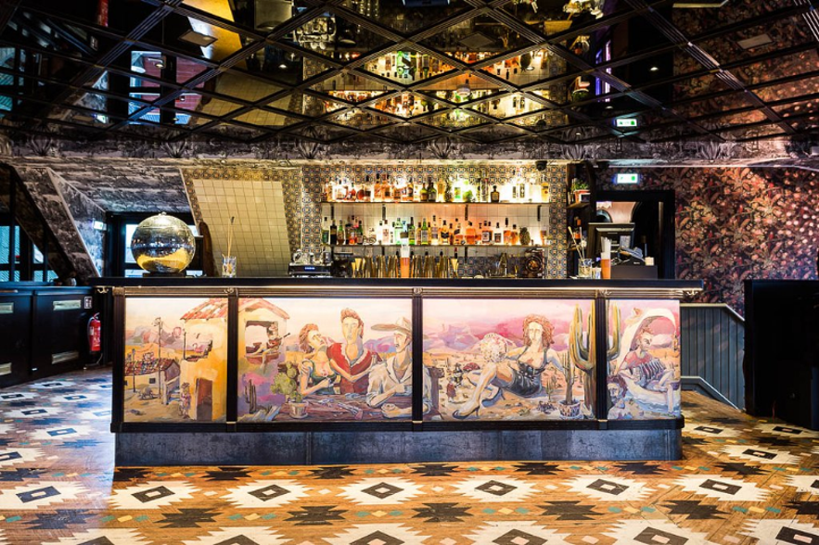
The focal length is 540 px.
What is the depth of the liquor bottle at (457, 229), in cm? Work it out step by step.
Opposite edges: (455, 217), (457, 244)
True size ~ 37.3 cm
Size in pixels = sqrt((457 - 455)**2 + (244 - 217)**2) = 27 px
Depth = focal length * true size / size in pixels = 540 * 37.3 / 27 = 746.0 cm
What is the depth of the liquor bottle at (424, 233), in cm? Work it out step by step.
Opposite edges: (425, 218), (425, 245)
True size ~ 36.9 cm
Size in pixels = 245 - 218 = 27 px
Depth = focal length * true size / size in pixels = 540 * 36.9 / 27 = 738.0 cm
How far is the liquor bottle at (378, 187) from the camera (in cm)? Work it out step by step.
Opposite edges: (379, 173), (378, 202)
True size ~ 39.8 cm
Size in pixels = sqrt((379 - 378)**2 + (202 - 173)**2) = 29 px
Depth = focal length * true size / size in pixels = 540 * 39.8 / 29 = 741.1 cm
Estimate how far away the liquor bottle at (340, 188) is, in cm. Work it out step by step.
Opposite edges: (340, 178), (340, 201)
True size ~ 32.4 cm
Size in pixels = 201 - 178 = 23 px
Depth = focal length * true size / size in pixels = 540 * 32.4 / 23 = 760.7 cm
